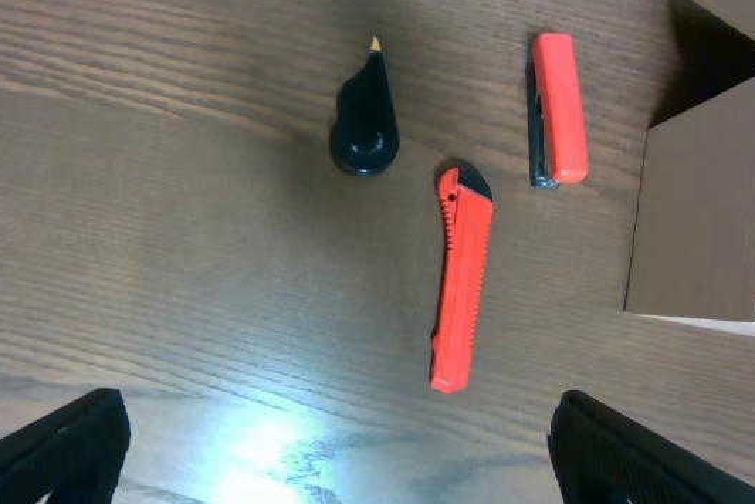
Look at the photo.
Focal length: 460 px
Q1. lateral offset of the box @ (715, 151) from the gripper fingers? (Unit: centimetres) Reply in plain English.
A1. The horizontal offset in the image from the tool tip to the box @ (715, 151) is 22.0cm to the right.

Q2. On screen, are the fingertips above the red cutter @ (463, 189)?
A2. No.

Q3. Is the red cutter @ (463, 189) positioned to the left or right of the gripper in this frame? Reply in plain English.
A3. Measured against the claw, the red cutter @ (463, 189) lies right.

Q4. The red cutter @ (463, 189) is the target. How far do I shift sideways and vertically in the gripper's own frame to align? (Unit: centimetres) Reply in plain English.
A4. In the gripper's frame, pointing the fingers straight at the red cutter @ (463, 189) calls for a shift of 8.5cm to the right and 2.5cm down.

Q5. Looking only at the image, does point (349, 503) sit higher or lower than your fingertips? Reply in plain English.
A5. Point (349, 503) is lower in the image.

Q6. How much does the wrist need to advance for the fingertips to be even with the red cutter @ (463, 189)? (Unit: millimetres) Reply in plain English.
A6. The gripper's remaining advance to be level with the red cutter @ (463, 189) is 223mm.

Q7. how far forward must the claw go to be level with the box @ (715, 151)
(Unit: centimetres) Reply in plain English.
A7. Along where the gripper points, the separation between its tips and the box @ (715, 151) is 19.2cm.

